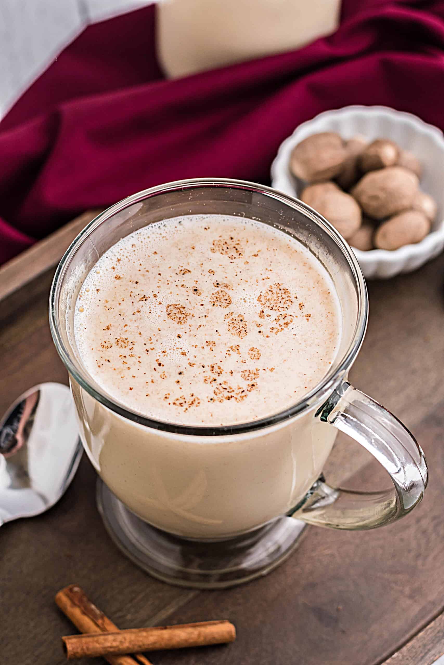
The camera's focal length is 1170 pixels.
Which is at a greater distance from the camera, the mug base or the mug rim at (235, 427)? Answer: the mug base
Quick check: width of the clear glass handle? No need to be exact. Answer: 4 cm
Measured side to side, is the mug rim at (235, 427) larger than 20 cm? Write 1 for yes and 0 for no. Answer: 0
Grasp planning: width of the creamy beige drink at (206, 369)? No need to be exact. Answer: 8 cm
